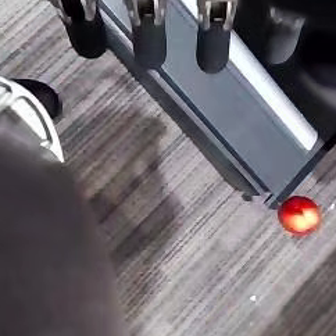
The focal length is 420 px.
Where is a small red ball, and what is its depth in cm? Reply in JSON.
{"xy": [297, 217], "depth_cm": 61.5}
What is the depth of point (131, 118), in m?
0.61
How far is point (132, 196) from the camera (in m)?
0.61
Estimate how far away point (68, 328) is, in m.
0.11
